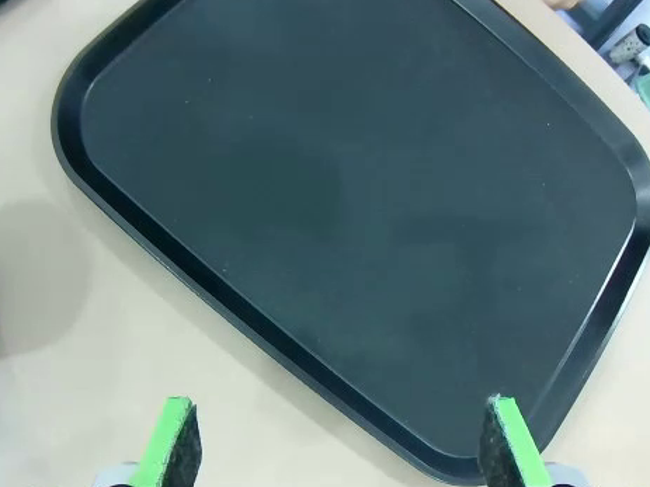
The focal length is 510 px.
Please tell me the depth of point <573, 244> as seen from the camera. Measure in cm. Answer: 29.3
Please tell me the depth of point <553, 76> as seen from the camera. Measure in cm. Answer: 31.0
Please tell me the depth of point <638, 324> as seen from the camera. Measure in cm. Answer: 29.8
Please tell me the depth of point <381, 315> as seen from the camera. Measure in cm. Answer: 26.4
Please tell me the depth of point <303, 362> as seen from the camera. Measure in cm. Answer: 24.5
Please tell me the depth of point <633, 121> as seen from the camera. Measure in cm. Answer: 32.7
